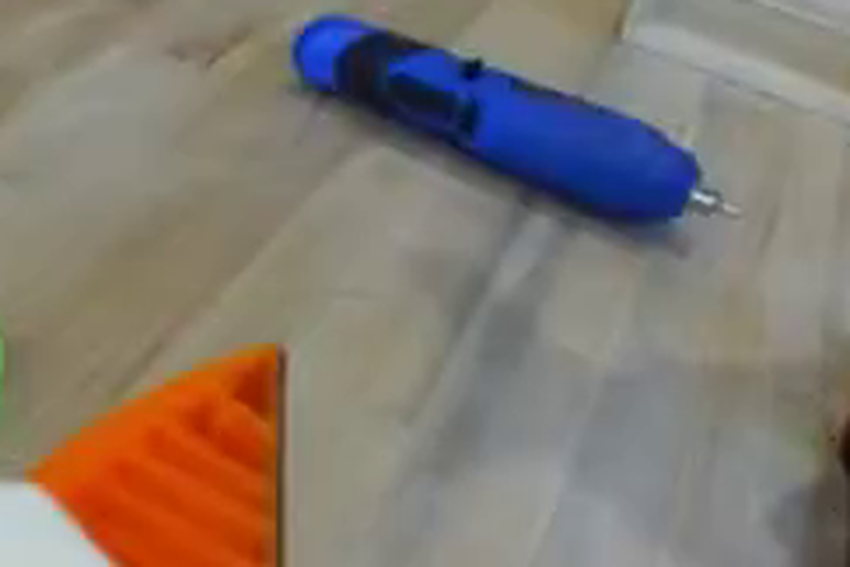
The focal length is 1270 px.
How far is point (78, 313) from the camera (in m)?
0.476
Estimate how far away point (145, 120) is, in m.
0.604
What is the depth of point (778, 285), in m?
0.596
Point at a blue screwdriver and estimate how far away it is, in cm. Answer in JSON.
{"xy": [505, 117], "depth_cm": 60.4}
